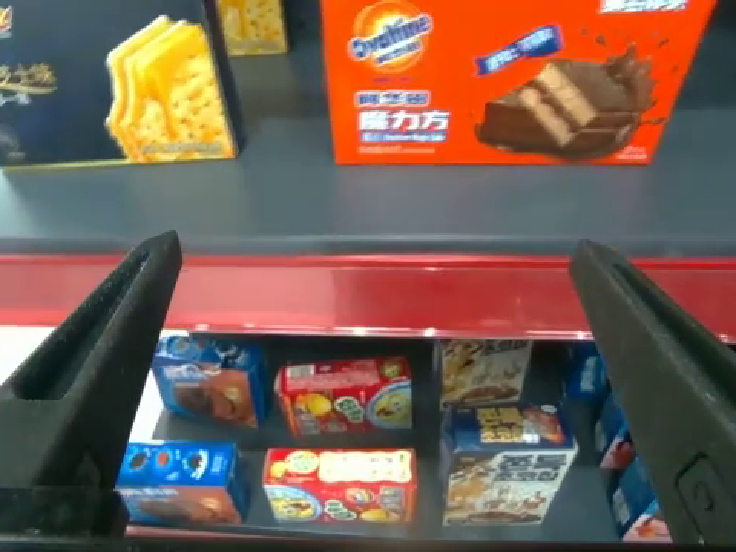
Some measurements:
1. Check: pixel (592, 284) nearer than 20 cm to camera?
Yep.
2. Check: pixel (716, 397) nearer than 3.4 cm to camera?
Nope.
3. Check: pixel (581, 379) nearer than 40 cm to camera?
Nope.
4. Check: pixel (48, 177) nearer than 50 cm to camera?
Yep.
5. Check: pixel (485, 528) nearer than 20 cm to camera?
Nope.
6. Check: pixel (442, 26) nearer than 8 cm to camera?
Nope.
